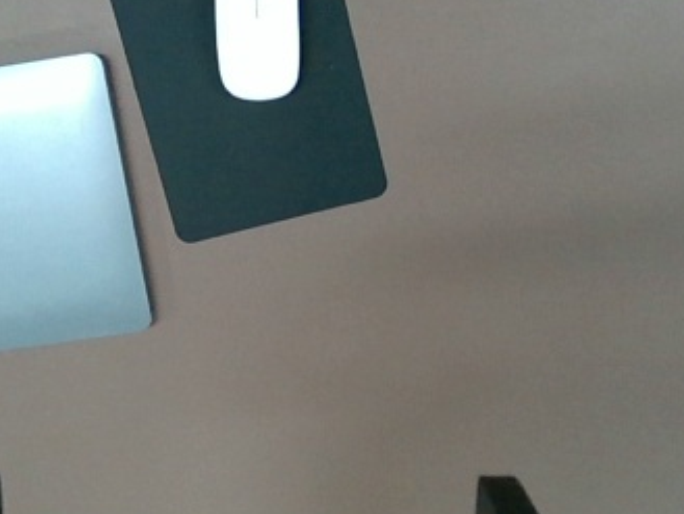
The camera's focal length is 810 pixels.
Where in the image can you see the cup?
Can't see any cup

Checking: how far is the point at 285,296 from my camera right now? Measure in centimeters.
62.7

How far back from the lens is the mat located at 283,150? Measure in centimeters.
59.8

